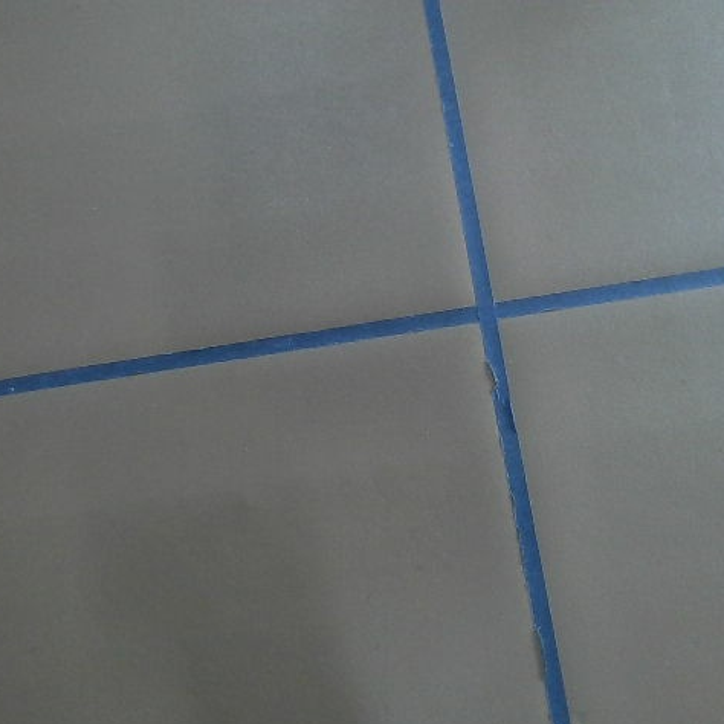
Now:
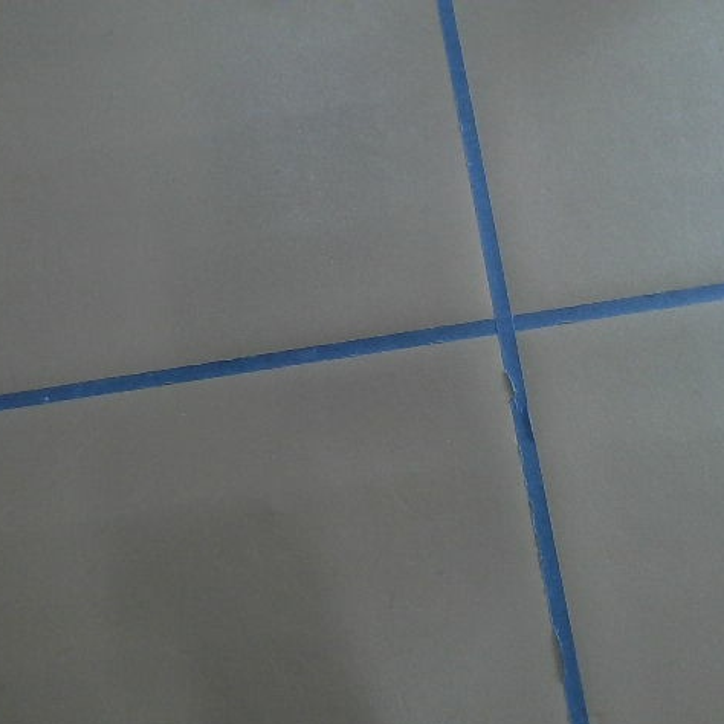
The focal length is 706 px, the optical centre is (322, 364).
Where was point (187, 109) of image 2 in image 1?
[157, 87]
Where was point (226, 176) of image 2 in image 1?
[199, 157]
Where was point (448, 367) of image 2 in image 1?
[428, 356]
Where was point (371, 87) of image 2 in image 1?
[350, 65]
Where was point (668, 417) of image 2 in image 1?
[654, 408]
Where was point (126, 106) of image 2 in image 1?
[94, 84]
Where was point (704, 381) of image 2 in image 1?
[692, 370]
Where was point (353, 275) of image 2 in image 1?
[330, 261]
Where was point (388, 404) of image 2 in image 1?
[366, 394]
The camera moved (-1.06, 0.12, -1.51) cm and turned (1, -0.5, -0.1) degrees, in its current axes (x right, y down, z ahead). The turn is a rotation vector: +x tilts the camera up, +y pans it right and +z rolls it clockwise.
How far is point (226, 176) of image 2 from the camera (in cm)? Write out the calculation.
In image 1: (199, 157)
Lens distortion: small
With the camera's turn undone = (199, 157) rotated by (-1, 0.5, 0.1) degrees = (206, 170)
Shift in x = 206 - 226 = -20 px
Pixels from centre = 206 - 322 = -116 px
Depth = (focal length * move right - pixels from centre * move ahead) / shift = (706 * (-1.06) - (-116) * (-1.51)) / (-20) = (-748.36 - 175.16) / (-20) = -923.52 / (-20) = 46.2 cm
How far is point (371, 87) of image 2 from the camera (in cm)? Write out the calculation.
In image 1: (350, 65)
Lens distortion: small
With the camera's turn undone = (350, 65) rotated by (-1, 0.5, 0.1) degrees = (356, 79)
Shift in x = 356 - 371 = -15 px
Pixels from centre = 356 - 322 = 34 px
Depth = (focal length * move right - pixels from centre * move ahead) / shift = (706 * (-1.06) - 34 * (-1.51)) / (-15) = (-748.36 - (-51.34)) / (-15) = -697.02 / (-15) = 46.5 cm
